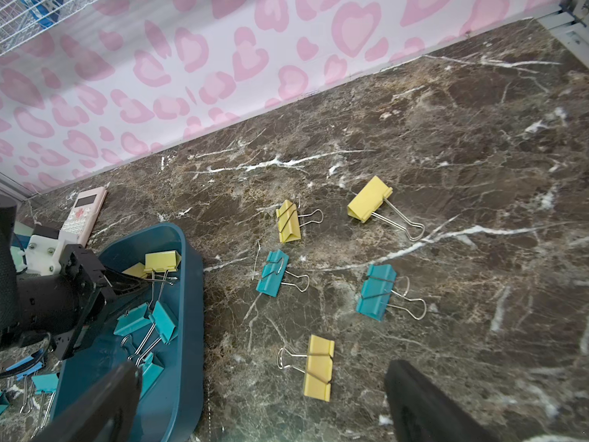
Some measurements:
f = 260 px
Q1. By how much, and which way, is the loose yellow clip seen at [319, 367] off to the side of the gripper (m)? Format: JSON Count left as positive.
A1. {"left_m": -0.057}

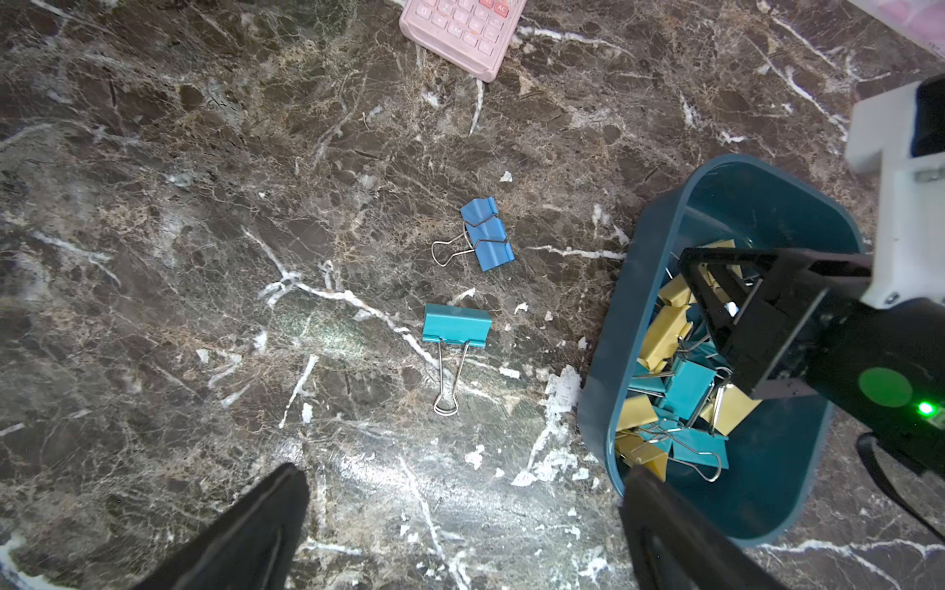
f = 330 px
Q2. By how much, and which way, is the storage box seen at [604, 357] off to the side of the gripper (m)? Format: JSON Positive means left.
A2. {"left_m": -0.109}

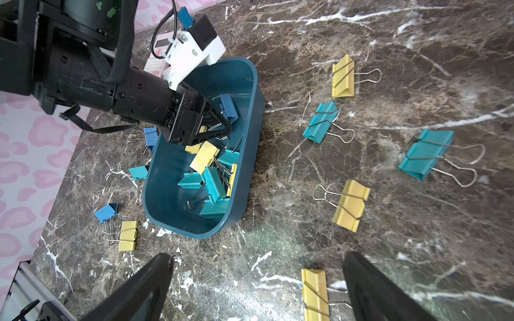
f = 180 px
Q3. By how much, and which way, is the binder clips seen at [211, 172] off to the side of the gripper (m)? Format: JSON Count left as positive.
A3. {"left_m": 0.069}

